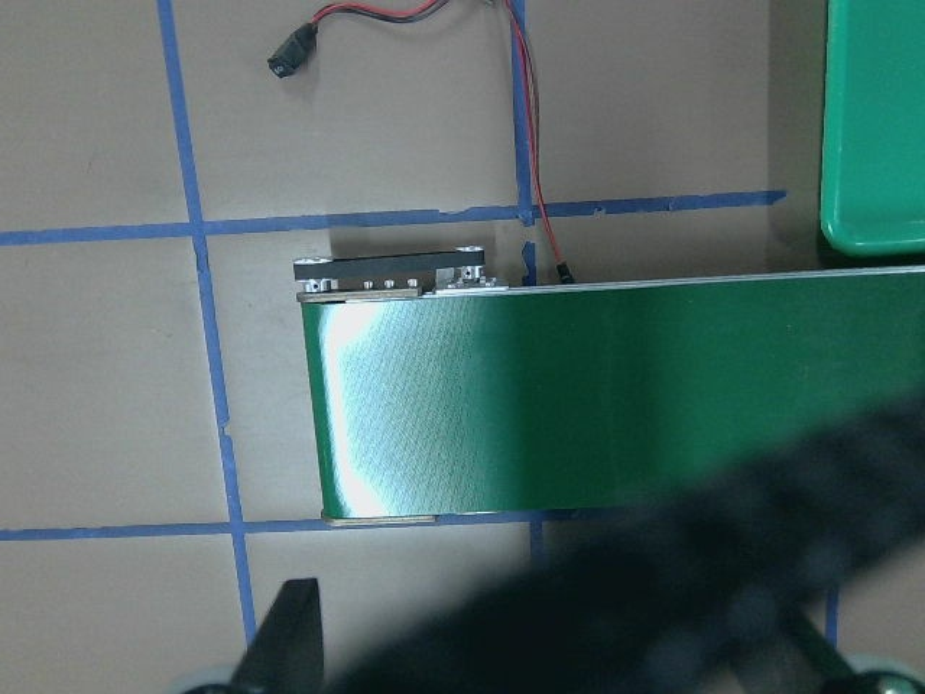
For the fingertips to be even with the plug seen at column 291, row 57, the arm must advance 310 mm.
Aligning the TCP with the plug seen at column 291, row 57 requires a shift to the left.
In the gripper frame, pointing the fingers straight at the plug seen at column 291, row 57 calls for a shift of 131 mm left and 218 mm up.
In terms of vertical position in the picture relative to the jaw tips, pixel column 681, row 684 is further down.
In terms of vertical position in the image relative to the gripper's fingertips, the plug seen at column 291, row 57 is further up.
